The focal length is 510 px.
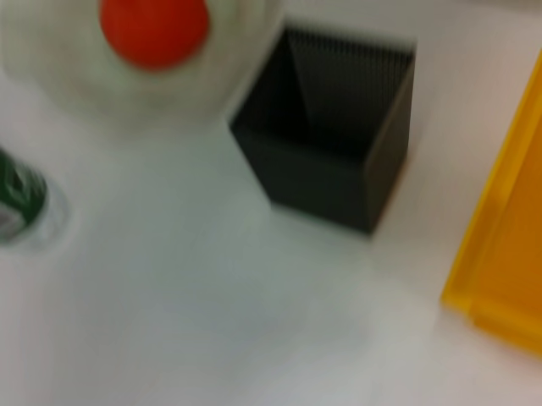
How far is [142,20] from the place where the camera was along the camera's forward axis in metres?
0.378

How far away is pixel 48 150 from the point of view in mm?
406

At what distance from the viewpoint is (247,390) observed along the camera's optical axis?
0.990ft

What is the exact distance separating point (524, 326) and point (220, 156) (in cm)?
22.7

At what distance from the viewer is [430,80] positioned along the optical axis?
36.1 cm

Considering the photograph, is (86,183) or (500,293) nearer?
(500,293)

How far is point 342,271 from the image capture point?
12.60 inches

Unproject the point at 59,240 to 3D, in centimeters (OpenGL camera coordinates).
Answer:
(-15.6, -2.6, -37.1)

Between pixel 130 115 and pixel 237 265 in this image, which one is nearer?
pixel 237 265

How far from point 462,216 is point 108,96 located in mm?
284

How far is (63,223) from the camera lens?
1.230 ft

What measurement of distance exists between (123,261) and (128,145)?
0.094 m

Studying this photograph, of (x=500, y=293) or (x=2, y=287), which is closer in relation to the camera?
(x=500, y=293)

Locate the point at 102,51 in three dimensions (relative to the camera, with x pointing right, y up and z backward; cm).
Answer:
(-14.4, 12.7, -42.9)

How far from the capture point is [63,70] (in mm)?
432

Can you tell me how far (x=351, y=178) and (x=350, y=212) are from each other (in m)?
0.046

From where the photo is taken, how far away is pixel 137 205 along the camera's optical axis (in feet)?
1.215
